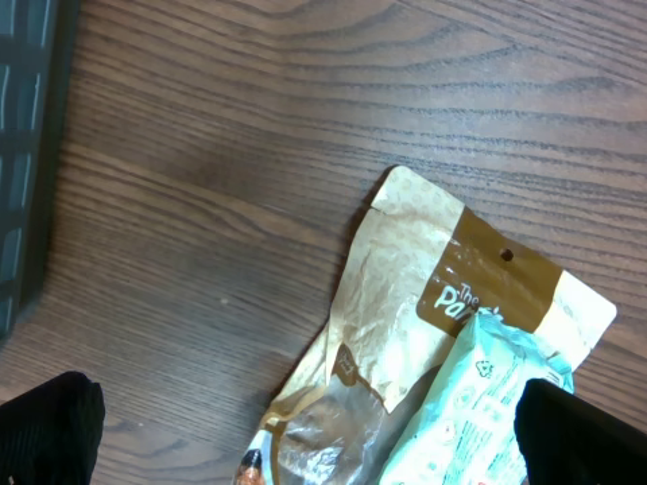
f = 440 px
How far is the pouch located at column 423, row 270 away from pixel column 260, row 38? About 14.7 centimeters.
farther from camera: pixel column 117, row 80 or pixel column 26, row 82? Pixel column 117, row 80.
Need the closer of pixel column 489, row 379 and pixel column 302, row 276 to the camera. Pixel column 489, row 379.
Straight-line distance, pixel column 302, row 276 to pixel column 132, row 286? About 10.2 centimeters.
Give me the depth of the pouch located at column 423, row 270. About 22.3 centimeters.
